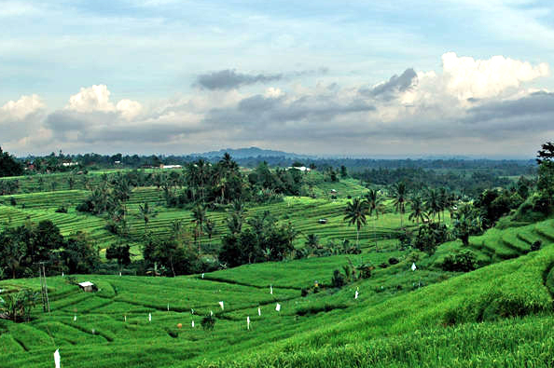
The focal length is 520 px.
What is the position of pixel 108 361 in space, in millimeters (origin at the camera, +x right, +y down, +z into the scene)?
(-10012, 10839, 32673)

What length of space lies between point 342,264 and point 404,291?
36297 mm

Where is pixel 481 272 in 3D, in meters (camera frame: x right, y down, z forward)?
(10.00, 4.35, 24.23)

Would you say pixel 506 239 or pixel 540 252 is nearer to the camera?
pixel 540 252

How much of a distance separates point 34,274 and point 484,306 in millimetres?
78837

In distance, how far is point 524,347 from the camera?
19.0 ft

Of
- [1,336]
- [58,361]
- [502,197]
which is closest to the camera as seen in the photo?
[58,361]

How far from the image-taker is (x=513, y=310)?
1491 cm

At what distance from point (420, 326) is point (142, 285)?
57.7 m

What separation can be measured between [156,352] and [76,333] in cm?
1748

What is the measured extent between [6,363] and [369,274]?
33.9 meters

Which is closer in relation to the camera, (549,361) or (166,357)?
(549,361)

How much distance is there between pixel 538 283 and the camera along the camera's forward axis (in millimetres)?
16698

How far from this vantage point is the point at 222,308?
5353 cm

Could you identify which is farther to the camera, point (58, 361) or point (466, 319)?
point (58, 361)

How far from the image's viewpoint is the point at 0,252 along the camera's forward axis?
82882 millimetres

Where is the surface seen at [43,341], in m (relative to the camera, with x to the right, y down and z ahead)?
(-19.02, 13.14, 45.45)

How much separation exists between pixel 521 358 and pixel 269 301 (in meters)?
53.3

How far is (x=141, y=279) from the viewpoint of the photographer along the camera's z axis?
73.1 m

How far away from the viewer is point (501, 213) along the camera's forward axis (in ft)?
243

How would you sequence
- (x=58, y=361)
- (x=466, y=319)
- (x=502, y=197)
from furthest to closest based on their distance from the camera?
1. (x=502, y=197)
2. (x=58, y=361)
3. (x=466, y=319)

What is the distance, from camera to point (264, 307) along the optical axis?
52.6m

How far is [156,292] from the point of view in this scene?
65.0 meters
